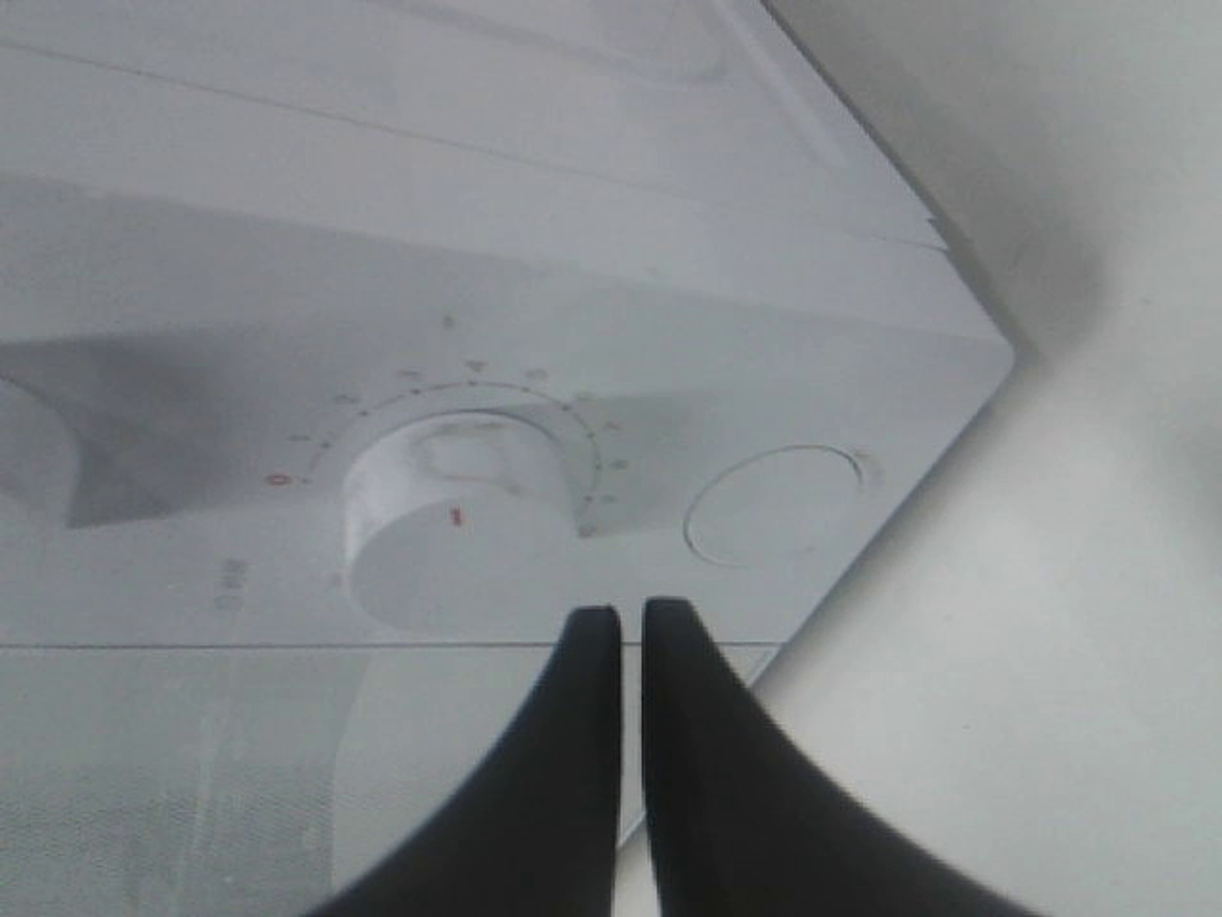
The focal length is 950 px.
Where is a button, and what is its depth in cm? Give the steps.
Pixel: (774, 505)
Endpoints: (689, 544), (859, 476)
Span in pixels = √((859 - 689)² + (544 - 476)²) = 183 px
Physical span ≈ 3.6 cm
Distance from the camera = focal length × physical span / span in pixels = 950 × 3.6 / 183 = 18.7 cm
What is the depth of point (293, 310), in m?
0.130
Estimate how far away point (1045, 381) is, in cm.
19.0
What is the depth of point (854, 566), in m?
0.234
